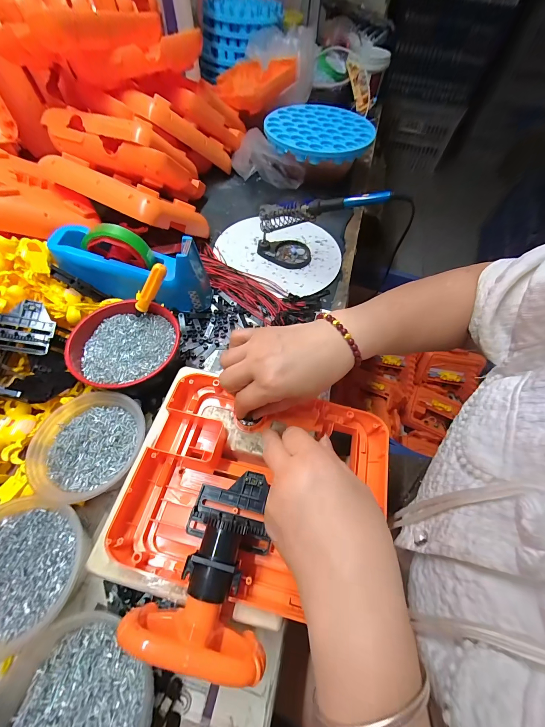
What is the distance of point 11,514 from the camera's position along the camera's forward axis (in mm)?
259

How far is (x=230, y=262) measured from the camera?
53.1 cm

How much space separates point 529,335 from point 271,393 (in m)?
0.201

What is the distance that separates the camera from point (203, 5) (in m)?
0.754

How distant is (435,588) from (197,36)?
792 mm

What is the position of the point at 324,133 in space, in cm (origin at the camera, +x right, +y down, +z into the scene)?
(10.6, -46.8, 58.0)

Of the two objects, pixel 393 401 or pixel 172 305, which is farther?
pixel 393 401

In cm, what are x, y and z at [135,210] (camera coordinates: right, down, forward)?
(-19.1, -21.2, 39.6)

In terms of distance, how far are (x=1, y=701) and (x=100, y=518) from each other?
0.419ft

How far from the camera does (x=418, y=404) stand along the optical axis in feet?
3.545

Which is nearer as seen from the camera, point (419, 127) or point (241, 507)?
point (241, 507)

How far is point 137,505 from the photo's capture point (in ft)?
0.848

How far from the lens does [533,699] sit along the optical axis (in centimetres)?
14.0

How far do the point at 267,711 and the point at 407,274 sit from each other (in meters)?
1.055

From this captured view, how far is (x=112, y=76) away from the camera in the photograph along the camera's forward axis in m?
0.473

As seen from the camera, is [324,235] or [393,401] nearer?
[324,235]

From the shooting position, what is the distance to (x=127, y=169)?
485 mm

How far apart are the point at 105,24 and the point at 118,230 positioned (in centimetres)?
33.7

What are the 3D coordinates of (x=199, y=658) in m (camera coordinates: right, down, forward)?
(-0.044, 0.177, 0.171)

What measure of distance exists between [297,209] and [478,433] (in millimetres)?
392

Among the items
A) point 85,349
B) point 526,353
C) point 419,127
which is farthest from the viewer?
point 419,127

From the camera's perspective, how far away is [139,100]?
18.96 inches

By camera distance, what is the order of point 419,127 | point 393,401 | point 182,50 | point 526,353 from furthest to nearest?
point 419,127 → point 393,401 → point 182,50 → point 526,353
